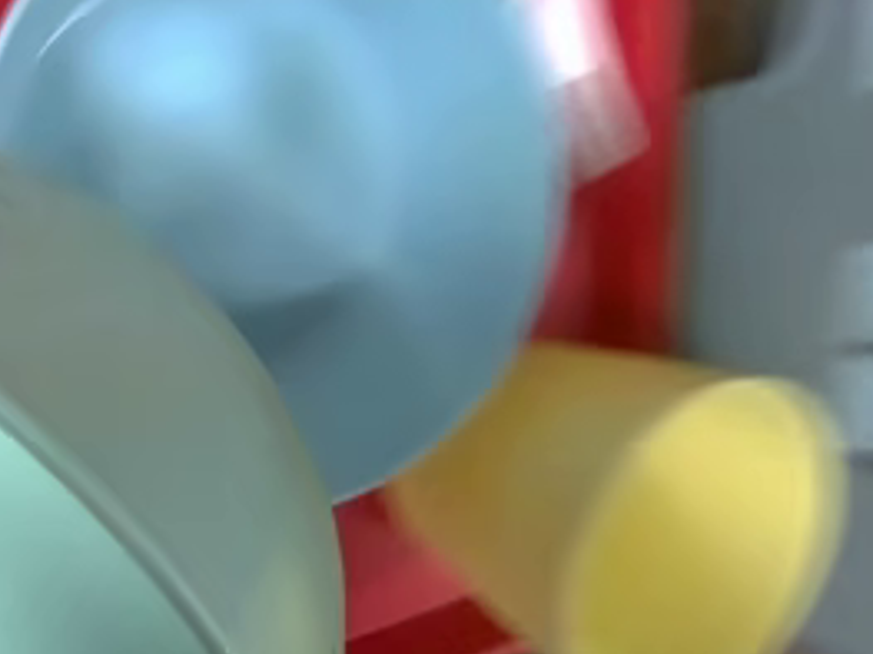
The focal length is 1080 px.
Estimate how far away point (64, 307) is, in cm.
8.2
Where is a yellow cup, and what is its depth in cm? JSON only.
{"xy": [615, 582], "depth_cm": 24.4}
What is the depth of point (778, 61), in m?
0.281
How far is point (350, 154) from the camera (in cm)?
24.1
